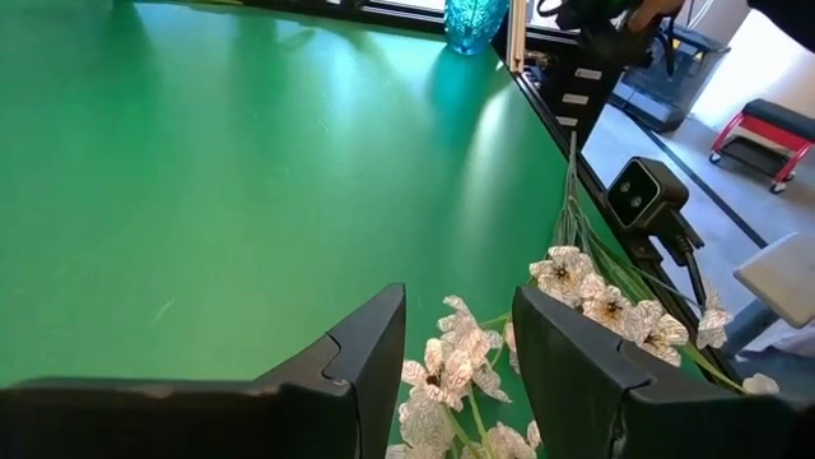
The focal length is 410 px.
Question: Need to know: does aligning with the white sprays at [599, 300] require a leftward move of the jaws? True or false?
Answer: False.

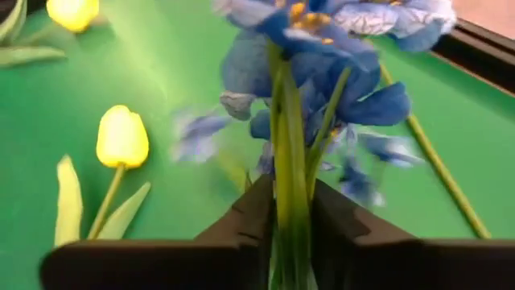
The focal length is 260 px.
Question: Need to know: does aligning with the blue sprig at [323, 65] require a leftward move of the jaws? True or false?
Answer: False.

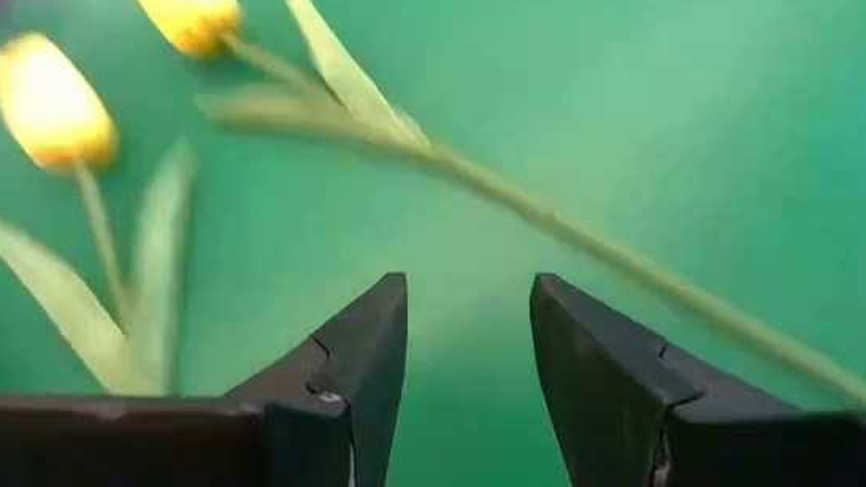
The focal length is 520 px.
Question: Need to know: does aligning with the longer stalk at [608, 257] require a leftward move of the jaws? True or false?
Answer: False.

